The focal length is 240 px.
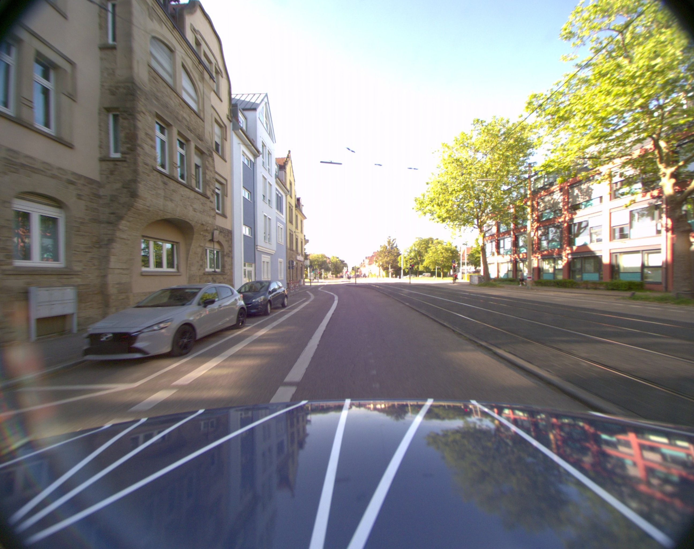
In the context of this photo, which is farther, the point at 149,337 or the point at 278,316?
the point at 278,316

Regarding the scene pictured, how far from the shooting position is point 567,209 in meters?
23.3

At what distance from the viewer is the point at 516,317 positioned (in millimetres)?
7910

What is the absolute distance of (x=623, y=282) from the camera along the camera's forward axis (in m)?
17.0

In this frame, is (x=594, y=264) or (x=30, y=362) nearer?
(x=30, y=362)

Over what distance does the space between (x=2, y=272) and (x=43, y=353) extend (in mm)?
2059

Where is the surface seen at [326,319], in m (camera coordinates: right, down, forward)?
(-0.86, 1.62, 9.41)

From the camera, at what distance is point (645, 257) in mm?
17392

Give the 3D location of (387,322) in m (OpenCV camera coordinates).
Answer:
(1.31, 1.52, 8.25)

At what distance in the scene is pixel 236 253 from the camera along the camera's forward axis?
16541 mm

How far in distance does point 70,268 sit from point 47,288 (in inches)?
29.4

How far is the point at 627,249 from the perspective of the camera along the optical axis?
18351 mm

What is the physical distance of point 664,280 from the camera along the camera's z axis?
1603 centimetres

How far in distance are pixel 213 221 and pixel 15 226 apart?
6.20 m

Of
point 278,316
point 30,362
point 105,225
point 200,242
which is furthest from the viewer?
point 200,242

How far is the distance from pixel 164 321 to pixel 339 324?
4876mm

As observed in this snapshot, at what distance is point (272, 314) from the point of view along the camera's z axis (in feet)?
36.8

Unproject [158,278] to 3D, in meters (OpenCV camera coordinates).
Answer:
(-7.59, 0.05, 9.73)

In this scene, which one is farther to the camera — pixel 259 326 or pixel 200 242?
pixel 200 242

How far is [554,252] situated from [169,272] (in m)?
32.2

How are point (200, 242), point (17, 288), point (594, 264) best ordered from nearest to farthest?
point (17, 288)
point (200, 242)
point (594, 264)

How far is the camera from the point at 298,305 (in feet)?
46.7

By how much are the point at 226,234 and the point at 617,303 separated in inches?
871
